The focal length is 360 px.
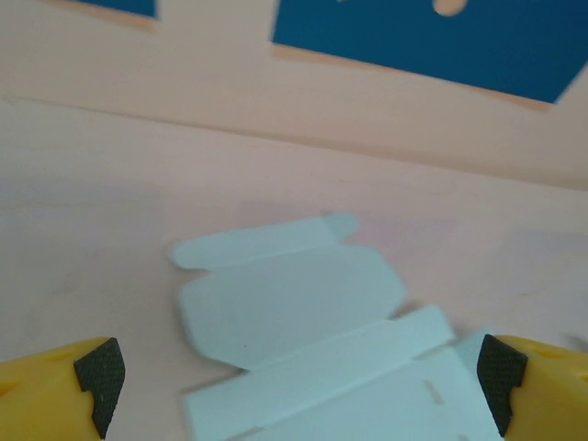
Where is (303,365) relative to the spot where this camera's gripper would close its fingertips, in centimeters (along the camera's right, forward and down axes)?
(0.6, 19.7, 8.2)

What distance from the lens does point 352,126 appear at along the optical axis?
1.669 feet

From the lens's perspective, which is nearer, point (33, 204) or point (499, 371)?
point (499, 371)

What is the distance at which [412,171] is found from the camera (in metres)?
0.531

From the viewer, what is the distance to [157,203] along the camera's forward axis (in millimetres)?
370

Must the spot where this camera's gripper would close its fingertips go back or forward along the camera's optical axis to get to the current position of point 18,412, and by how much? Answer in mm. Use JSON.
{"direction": "back", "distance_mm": 32}

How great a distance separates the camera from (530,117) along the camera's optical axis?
1.725ft

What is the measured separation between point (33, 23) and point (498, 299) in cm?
58.4

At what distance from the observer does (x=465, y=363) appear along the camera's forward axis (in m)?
0.328

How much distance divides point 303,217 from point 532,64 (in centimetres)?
36.6

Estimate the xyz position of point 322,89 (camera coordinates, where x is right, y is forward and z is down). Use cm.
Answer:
(3.5, 46.5, -16.8)

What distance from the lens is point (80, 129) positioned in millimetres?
424

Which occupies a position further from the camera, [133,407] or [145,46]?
[145,46]

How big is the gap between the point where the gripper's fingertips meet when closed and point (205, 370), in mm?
204

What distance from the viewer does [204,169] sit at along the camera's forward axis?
42.6cm

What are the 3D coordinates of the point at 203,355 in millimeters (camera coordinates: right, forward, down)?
(-70, 276, 104)

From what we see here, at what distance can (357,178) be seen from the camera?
486 millimetres

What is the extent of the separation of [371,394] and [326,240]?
0.161 meters

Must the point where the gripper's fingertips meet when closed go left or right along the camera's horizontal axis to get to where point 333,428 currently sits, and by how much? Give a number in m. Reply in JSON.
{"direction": "right", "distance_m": 0.027}

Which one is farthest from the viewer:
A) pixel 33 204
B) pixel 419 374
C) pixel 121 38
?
pixel 121 38

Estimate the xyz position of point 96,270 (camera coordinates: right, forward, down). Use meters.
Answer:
(-0.167, 0.303, 0.043)

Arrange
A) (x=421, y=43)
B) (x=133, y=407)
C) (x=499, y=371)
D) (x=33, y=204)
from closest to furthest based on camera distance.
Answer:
(x=499, y=371) < (x=133, y=407) < (x=33, y=204) < (x=421, y=43)

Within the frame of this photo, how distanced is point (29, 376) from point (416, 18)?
474 millimetres

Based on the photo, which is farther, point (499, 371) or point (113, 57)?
point (113, 57)

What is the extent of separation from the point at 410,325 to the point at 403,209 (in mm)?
169

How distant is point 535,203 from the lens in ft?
1.815

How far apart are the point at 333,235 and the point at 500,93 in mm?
321
